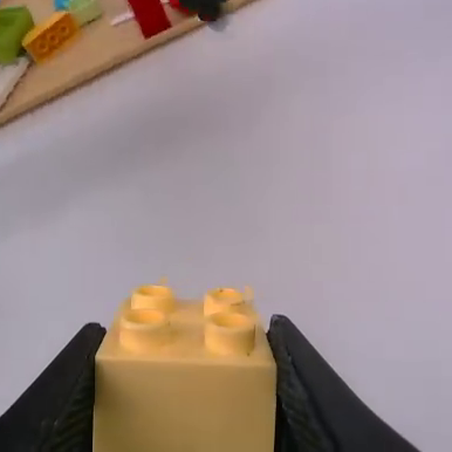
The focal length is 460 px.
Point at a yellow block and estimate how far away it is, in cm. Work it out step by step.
Location: (42, 41)
Opposite edges: (29, 52), (72, 17)
Size in the image = sqrt((72 - 29)^2 + (52 - 17)^2) = 55 px
True size ≈ 6.4 cm
Distance = focal length * true size / size in the image = 460 * 6.4 / 55 = 53.5 cm
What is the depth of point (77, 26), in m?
0.546
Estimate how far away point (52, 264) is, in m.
0.362
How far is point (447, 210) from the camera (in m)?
0.285
